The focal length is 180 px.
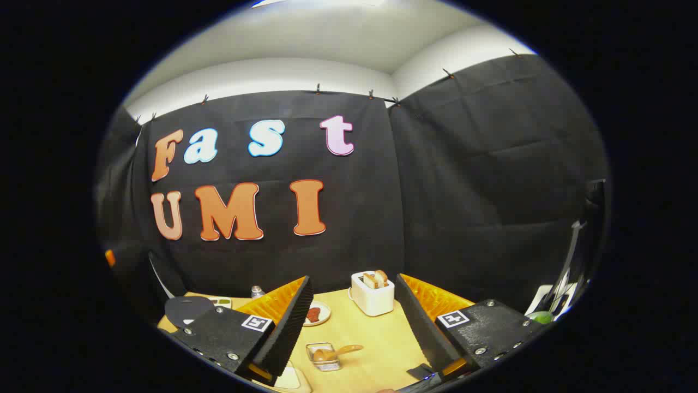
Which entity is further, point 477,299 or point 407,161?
point 407,161

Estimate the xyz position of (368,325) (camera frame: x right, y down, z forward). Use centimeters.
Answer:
(6.4, 52.5, 48.8)

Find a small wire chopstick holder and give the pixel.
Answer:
(325, 356)

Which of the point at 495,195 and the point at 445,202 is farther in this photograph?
the point at 445,202

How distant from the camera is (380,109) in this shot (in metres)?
1.063

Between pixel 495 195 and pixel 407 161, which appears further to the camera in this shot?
pixel 407 161

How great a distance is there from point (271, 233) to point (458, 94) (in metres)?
1.281

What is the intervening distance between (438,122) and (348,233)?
860 millimetres

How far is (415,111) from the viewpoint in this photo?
92.1 cm

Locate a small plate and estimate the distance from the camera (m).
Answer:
(317, 314), 0.579 m

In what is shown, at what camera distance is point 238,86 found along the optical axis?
0.769 m

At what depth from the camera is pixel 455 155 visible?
731 millimetres

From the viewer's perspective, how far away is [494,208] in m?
0.559

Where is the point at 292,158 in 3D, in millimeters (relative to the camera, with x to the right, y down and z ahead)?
(-303, -247, 841)

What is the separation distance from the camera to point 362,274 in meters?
0.705

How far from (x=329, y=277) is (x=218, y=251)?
626 millimetres

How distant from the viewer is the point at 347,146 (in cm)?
95.2

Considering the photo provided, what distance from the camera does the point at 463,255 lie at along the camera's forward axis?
2.207 feet

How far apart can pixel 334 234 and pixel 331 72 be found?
166.3 centimetres

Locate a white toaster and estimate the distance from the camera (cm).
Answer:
(373, 291), 53.9 cm
